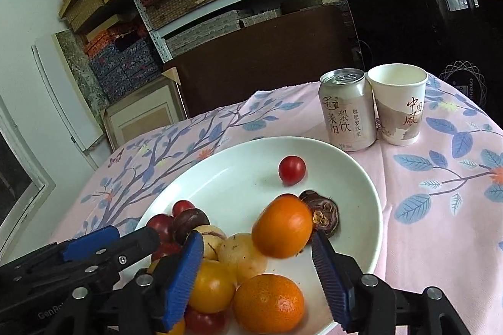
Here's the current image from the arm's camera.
Suppose a sheet of paper hides the photo's right half. Would most of the paper cup be hidden?
yes
Which side of the paper cup, left or right in the image, would need padding to protect it from a sideways knock against the orange seen at [283, 226]?
left
